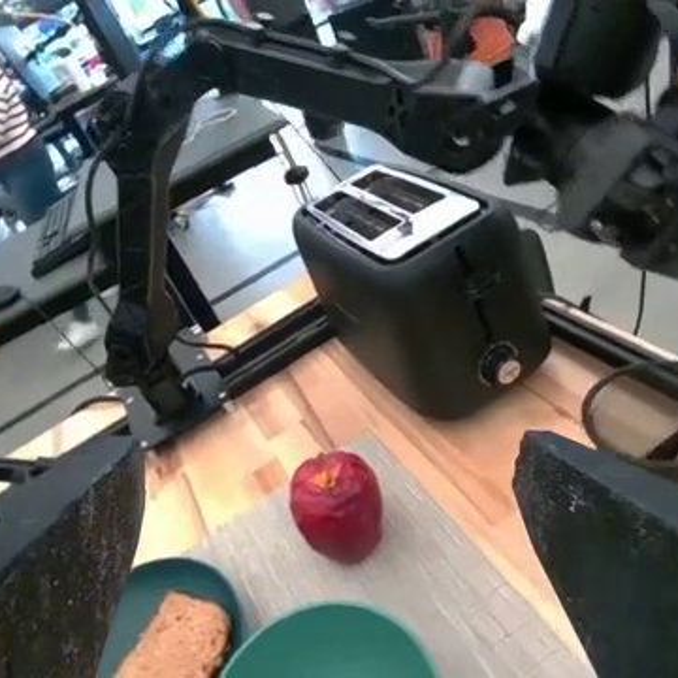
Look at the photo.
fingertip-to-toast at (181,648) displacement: Left 87 millimeters; down 337 millimeters; forward 269 millimeters.
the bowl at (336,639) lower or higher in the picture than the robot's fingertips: Lower.
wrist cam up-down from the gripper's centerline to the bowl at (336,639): Down 265 millimeters.
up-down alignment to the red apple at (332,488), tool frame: Down 208 millimeters.
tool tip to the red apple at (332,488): 365 millimeters.
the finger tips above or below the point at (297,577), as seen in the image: Above.
